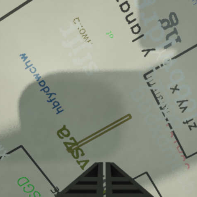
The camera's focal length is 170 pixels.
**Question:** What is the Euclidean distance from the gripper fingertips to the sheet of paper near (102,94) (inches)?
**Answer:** Roughly 1.9in.

